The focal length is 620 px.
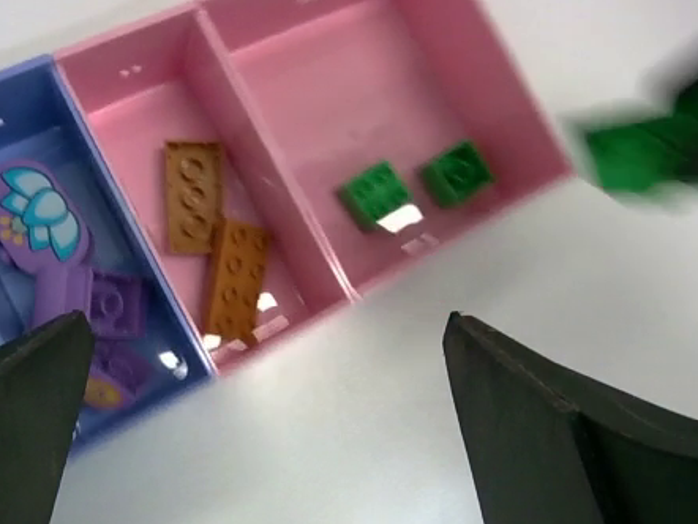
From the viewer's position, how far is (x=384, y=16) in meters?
0.40

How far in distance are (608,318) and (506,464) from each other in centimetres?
34.8

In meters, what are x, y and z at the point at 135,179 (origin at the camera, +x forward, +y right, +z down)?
(0.337, -0.120, -0.047)

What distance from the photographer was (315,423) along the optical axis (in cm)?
35.4

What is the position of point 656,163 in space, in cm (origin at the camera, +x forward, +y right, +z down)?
(20.8, 9.9, -3.2)

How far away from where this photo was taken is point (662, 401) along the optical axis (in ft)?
1.42

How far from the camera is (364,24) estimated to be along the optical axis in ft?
1.30

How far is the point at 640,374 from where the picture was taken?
430 mm

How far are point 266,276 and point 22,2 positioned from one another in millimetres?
210

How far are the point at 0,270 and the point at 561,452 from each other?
0.28 meters

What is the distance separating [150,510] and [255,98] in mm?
239

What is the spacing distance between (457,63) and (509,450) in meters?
0.32

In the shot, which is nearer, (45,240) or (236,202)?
(45,240)

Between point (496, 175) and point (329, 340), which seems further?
point (496, 175)

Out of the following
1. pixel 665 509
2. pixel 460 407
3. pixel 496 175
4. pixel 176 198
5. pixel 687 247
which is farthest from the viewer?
pixel 687 247

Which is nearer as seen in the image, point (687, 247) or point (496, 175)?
point (496, 175)

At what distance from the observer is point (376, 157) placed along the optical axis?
386 millimetres

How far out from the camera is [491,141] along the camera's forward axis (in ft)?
1.28

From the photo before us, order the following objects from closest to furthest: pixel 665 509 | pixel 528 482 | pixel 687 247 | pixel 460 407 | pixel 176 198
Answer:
pixel 665 509 → pixel 528 482 → pixel 460 407 → pixel 176 198 → pixel 687 247

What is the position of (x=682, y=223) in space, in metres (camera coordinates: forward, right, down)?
(0.460, 0.236, -0.028)

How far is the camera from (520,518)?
0.11 meters

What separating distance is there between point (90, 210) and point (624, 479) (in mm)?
305

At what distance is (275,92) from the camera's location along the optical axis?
37.1 cm
